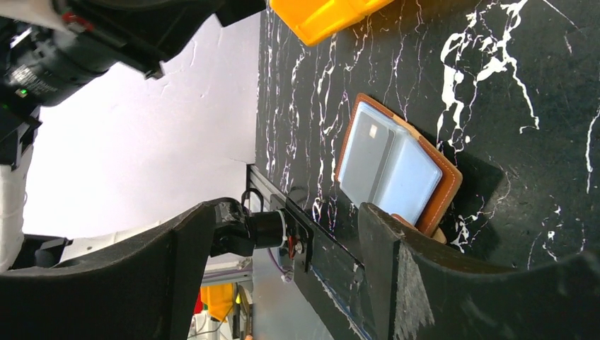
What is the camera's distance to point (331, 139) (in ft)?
1.258

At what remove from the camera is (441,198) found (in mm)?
197

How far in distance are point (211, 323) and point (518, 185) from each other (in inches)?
42.85

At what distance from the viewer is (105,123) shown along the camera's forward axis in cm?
66.4

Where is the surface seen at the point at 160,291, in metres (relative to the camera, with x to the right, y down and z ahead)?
(-0.042, 0.036, 0.092)

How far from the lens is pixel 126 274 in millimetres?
73

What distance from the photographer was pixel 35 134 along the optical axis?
13.06 inches

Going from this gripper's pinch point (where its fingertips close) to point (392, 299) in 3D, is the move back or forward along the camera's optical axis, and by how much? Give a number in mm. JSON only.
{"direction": "back", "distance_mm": 54}

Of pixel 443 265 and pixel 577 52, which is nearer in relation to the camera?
pixel 443 265

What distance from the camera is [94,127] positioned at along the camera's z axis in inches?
25.95

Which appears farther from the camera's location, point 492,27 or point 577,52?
point 492,27

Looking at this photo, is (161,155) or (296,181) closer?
(296,181)

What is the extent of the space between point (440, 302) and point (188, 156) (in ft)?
2.458

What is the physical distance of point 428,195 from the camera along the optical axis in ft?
0.663

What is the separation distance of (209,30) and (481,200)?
0.676 m

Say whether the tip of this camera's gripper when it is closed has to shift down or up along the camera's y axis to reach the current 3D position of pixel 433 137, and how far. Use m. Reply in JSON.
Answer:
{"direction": "up", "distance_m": 0.044}

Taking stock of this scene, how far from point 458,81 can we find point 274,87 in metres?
0.443

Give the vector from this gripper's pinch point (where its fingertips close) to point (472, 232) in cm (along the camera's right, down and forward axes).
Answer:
(12.1, 2.2, 5.1)

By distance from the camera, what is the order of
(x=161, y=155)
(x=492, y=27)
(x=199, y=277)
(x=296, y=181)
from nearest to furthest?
(x=199, y=277), (x=492, y=27), (x=296, y=181), (x=161, y=155)

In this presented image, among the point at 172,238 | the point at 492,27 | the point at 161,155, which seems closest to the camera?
the point at 172,238

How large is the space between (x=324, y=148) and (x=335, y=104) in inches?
2.41

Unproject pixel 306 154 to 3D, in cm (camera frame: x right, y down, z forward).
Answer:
(0.8, -2.8, 46.3)

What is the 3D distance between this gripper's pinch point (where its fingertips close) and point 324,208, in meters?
0.263

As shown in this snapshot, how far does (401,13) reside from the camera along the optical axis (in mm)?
260

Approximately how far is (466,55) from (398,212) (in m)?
0.121

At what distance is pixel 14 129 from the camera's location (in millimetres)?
289

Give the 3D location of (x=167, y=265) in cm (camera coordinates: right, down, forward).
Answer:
(-4.2, 2.9, 9.7)
